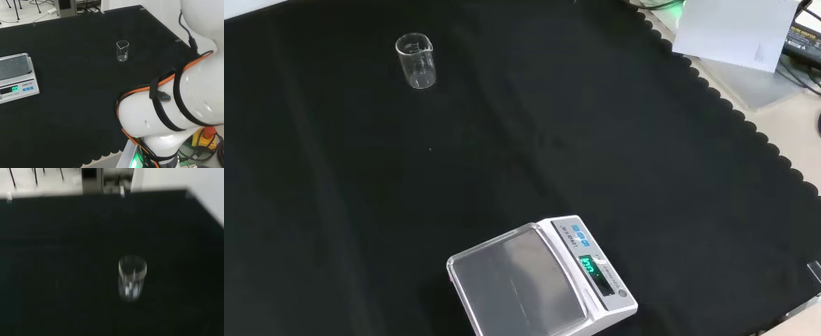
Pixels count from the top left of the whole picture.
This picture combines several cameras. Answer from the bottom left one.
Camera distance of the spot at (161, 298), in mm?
around 571mm
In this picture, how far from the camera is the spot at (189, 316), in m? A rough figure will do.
around 0.54m
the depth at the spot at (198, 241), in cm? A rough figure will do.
around 75cm
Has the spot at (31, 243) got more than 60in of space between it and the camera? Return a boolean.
false
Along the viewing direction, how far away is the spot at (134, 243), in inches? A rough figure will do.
around 29in
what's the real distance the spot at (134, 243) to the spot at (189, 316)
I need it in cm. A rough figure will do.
around 29cm
